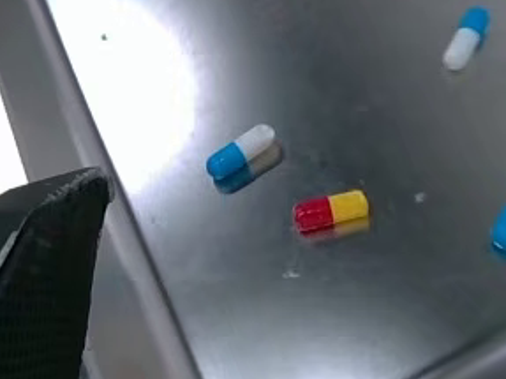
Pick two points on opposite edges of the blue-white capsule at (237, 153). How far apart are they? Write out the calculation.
Real size: about 2.2 cm
Edge pixels: (208, 173), (273, 130)
Size in the image = sqrt((273 - 208)^2 + (173 - 130)^2) = 78 px
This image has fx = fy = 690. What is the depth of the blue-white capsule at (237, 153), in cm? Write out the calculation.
Depth = focal length * real size / size in the image = 690 * 2.2 / 78 = 19.5 cm
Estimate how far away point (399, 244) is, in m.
0.178
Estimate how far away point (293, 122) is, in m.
0.203
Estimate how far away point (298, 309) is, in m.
0.172
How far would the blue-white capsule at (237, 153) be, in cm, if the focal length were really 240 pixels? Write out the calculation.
Depth = focal length * real size / size in the image = 240 * 2.2 / 78 = 6.8 cm
